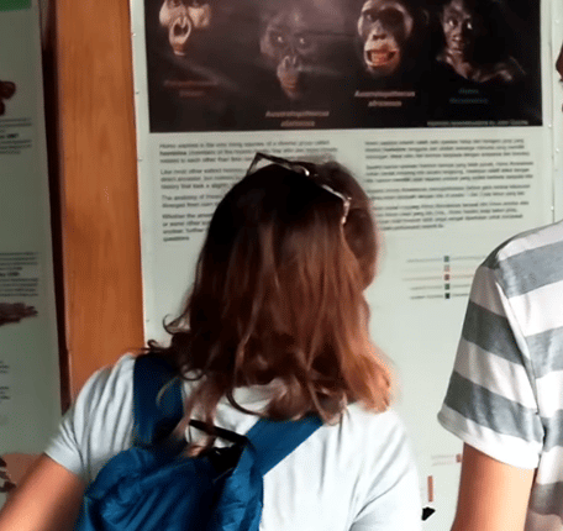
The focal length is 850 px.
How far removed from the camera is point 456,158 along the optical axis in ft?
7.70

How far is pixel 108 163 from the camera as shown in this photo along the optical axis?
6.71 ft

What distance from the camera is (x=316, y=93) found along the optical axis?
2.21m

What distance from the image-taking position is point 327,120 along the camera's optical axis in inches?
87.5

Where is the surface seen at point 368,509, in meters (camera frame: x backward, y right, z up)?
(-1.12, 0.11, -0.32)

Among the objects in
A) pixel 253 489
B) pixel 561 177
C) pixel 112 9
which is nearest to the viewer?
pixel 253 489

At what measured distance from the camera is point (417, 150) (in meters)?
2.31

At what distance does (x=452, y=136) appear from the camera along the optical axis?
2.33 metres

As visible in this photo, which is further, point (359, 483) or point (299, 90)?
point (299, 90)

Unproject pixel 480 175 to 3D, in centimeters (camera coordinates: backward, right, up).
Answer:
(-238, 56, 25)

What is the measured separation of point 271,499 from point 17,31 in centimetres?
173

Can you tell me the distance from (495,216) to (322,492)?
149 cm

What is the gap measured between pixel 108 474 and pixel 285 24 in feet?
4.60

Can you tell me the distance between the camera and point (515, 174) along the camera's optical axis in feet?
7.90

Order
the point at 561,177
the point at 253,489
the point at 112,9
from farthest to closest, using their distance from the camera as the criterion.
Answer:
1. the point at 561,177
2. the point at 112,9
3. the point at 253,489

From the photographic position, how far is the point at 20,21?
2.34 m

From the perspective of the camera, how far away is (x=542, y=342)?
99 centimetres

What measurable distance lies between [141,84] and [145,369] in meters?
1.08

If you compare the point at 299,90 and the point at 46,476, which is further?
the point at 299,90

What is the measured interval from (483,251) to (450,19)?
644mm

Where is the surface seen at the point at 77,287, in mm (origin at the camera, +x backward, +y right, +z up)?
(-2041, -492, -52)

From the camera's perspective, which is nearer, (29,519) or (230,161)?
(29,519)

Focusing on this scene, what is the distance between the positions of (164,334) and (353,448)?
1.10 meters
